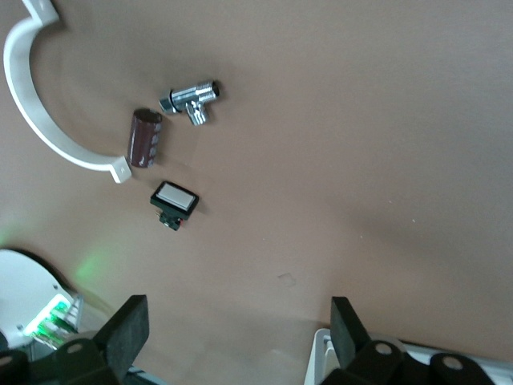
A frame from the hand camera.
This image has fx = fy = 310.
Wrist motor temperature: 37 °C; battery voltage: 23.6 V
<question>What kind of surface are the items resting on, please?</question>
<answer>A plain, smooth beige-brown surface</answer>
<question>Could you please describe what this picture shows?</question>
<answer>Several small objects, including a curved white piece, a dark brown cylinder, a shiny metal fitting and a small black item with a pale face, lie on a plain surface, with black gripper fingers at the bottom edge.</answer>
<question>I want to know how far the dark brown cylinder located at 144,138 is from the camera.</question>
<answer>approx. 32.9 cm</answer>
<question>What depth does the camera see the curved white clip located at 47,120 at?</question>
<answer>approx. 36.9 cm</answer>
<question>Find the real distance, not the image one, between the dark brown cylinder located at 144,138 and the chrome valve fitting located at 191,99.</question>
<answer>approx. 7.3 cm</answer>
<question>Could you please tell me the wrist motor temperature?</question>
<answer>The wrist motor temperature is 37 °C.</answer>
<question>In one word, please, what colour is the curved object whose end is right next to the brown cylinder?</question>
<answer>White</answer>
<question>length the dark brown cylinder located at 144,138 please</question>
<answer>approx. 6.6 cm</answer>
